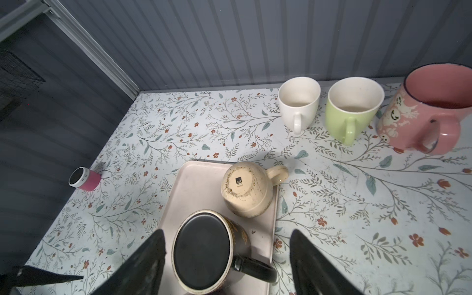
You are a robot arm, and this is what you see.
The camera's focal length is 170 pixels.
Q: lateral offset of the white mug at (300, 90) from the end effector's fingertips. 0.159 meters right or so.
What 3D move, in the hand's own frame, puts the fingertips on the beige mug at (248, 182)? It's 0.032 meters right, 0.097 meters down and 0.169 meters forward in the gripper's frame.
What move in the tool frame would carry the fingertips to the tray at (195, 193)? The fingertips will meet the tray at (195, 193) after a gripper-frame move of 0.086 meters left, 0.200 meters down and 0.259 meters forward.
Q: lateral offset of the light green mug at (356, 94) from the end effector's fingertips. 0.250 meters right or so.
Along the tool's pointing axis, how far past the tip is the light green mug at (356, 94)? It's 0.273 meters.
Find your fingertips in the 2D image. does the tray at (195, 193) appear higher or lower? In the 2D image, the tray at (195, 193) appears higher than the fingertips.
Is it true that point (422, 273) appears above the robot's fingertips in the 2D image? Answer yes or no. No.
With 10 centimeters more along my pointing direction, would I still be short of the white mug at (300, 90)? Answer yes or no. yes
